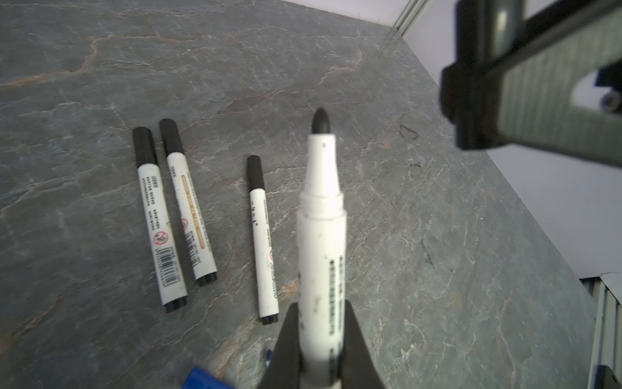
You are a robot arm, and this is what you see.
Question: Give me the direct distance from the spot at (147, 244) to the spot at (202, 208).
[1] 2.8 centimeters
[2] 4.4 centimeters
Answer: 2

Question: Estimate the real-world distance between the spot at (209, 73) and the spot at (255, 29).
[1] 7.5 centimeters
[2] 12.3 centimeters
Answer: 2

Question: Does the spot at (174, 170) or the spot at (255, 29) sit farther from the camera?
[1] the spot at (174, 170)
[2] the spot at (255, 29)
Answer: 2

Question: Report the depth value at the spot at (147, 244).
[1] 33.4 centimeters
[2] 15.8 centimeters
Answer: 2

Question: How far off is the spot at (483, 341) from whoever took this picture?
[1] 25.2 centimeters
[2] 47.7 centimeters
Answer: 1

